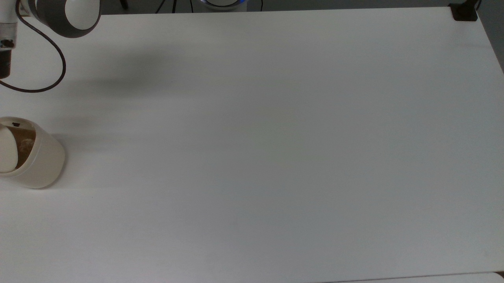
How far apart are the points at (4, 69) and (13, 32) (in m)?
0.068
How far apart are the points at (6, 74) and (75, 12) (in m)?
0.181
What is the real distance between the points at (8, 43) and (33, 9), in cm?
7.2
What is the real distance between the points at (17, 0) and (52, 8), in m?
0.090
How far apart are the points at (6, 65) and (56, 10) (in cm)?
15.1
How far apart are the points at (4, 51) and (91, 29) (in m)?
0.160
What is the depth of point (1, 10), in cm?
57.0
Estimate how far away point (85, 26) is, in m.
0.609
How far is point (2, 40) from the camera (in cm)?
58.8
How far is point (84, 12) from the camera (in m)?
0.592
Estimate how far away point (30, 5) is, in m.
0.597
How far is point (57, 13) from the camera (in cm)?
57.3
